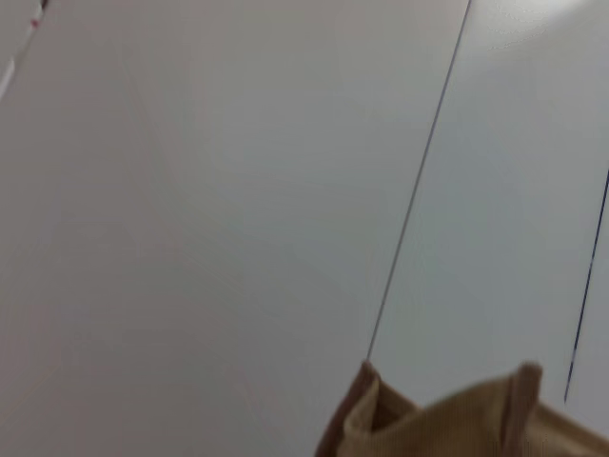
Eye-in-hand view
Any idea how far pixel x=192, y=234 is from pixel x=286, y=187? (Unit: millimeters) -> 101
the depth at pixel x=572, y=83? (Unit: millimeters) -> 745
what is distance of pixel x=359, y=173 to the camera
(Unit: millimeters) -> 568
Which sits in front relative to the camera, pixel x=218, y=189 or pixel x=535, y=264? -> pixel x=218, y=189
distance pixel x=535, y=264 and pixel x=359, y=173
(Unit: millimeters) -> 276
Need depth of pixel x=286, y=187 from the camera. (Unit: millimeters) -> 521
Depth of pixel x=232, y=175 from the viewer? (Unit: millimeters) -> 492
